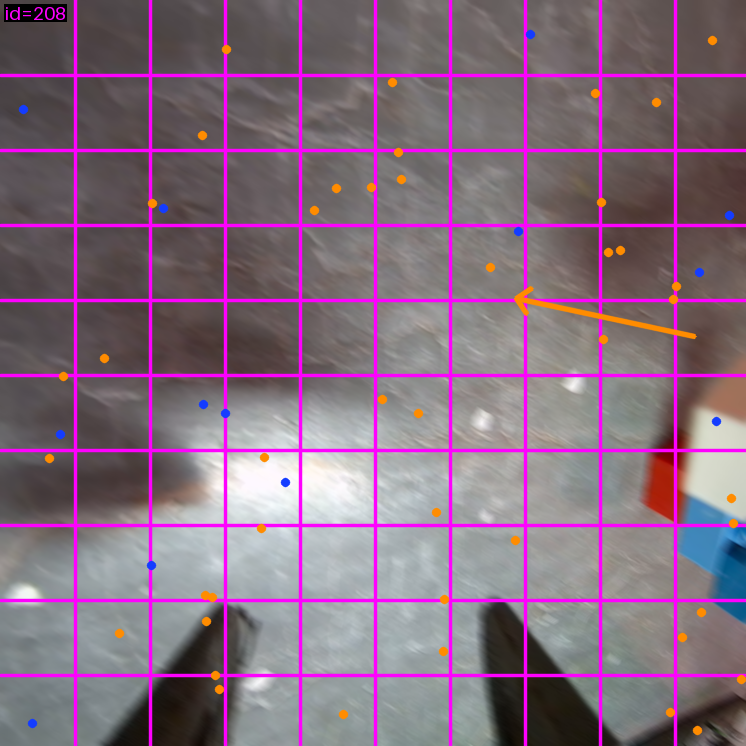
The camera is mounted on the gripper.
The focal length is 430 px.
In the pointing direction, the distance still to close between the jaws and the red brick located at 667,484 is 4.5 inches.
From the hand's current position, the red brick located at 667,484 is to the right.
